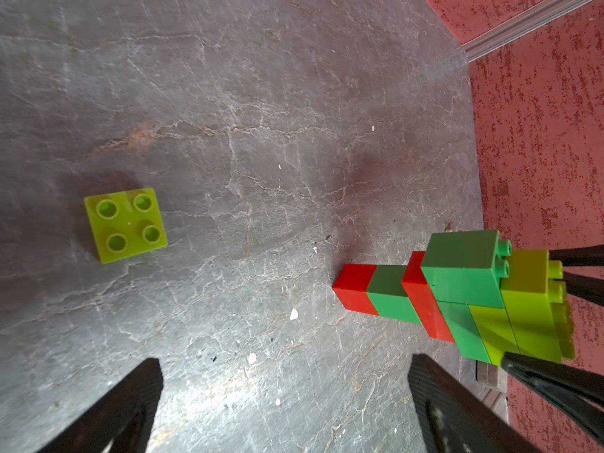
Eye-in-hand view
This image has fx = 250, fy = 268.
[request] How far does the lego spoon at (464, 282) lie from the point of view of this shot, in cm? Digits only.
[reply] 16.3
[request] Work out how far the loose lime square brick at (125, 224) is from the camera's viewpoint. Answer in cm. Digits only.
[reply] 12.5
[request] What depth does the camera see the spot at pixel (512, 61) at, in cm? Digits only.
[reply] 63.2
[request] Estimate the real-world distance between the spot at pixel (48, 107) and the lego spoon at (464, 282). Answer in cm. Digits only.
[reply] 25.0
